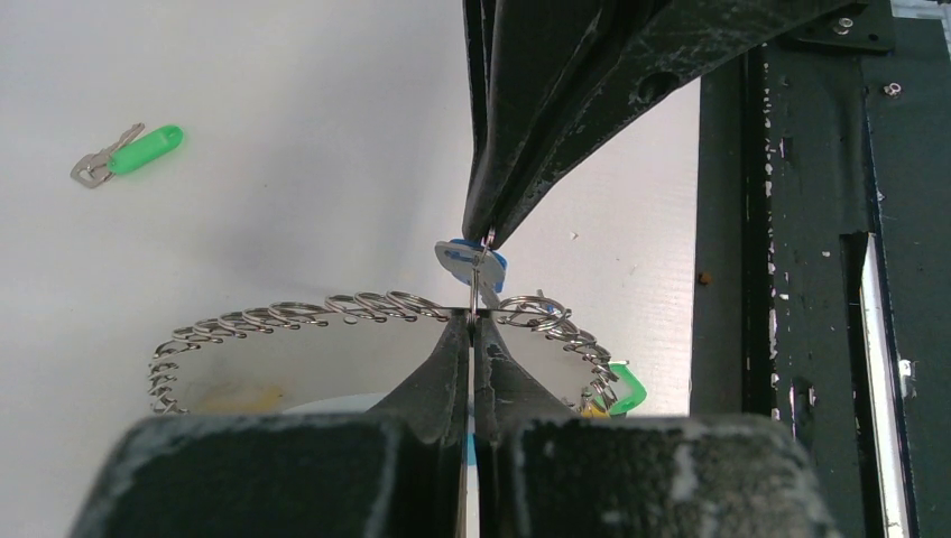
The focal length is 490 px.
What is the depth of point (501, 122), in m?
0.116
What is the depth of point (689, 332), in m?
0.259
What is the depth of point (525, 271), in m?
0.274
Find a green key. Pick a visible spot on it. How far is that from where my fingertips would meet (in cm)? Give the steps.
Where the fingertips would meet: at (472, 329), depth ≈ 14.9 cm
Green key: at (163, 139), depth ≈ 30.7 cm
Forward = object depth - fingertip depth = 30.7 - 14.9 = 15.8 cm
Right of the fingertips ≈ -20.1 cm
Down from the fingertips ≈ -10.3 cm
Straight-line distance = √(forward² + right² + down²) = √(15.8² + (-20.1)² + (-10.3)²) = 27.6 cm
